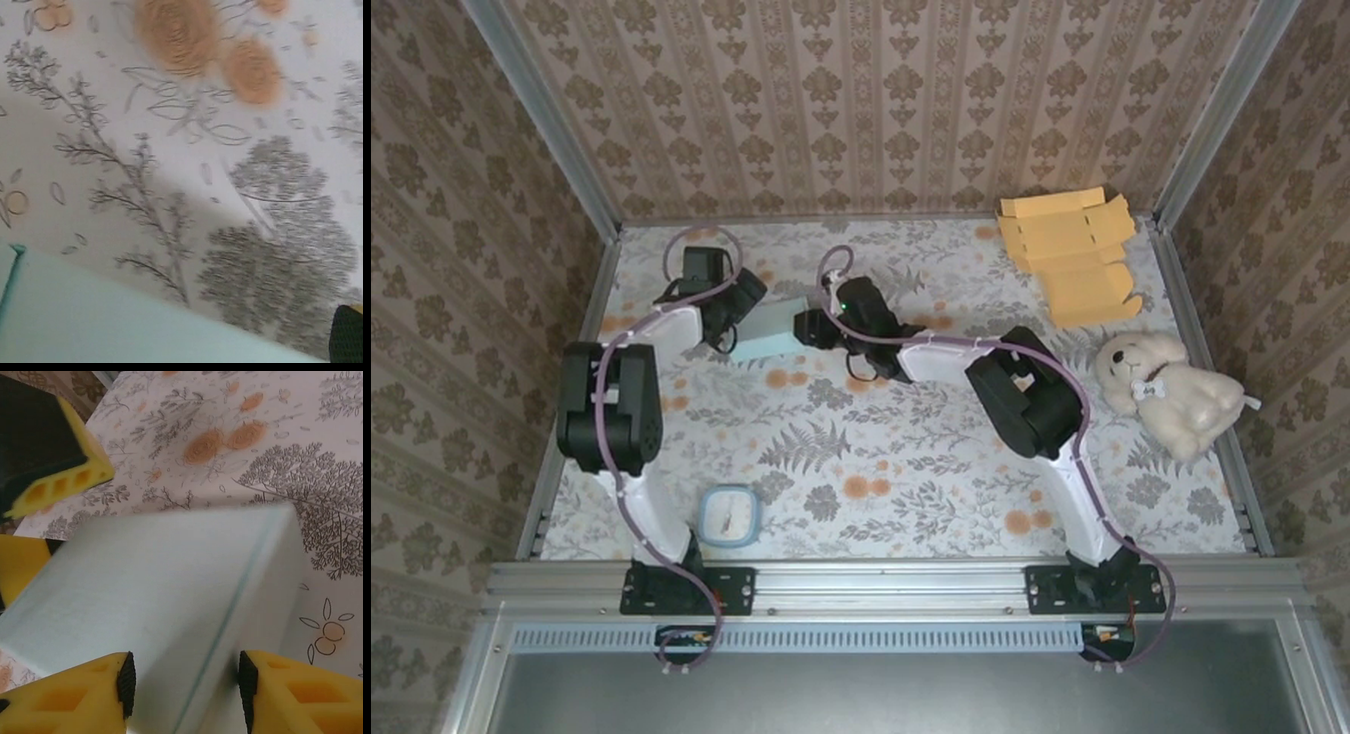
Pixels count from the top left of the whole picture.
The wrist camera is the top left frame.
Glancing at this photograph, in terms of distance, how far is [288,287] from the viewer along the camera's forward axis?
0.21 metres

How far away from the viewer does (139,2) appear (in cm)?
16.6

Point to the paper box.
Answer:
(128, 358)

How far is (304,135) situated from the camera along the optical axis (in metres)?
0.22

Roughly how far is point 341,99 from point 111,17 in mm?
130

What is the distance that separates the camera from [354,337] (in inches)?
3.59

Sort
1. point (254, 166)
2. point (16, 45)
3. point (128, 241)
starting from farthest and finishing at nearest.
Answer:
point (254, 166) > point (128, 241) > point (16, 45)

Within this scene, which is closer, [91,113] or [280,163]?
[91,113]

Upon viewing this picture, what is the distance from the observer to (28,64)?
141mm

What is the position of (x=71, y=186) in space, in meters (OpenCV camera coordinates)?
(-0.038, 0.002, 0.150)

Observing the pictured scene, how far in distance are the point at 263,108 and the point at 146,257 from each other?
0.09 m

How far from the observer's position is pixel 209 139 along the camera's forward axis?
0.604 feet

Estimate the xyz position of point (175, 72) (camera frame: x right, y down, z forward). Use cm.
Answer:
(-0.3, -4.3, 17.5)

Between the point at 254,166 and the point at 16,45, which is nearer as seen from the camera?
the point at 16,45

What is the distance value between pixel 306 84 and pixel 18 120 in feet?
0.46

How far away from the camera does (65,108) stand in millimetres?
148

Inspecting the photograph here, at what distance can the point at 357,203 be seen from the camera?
239 mm
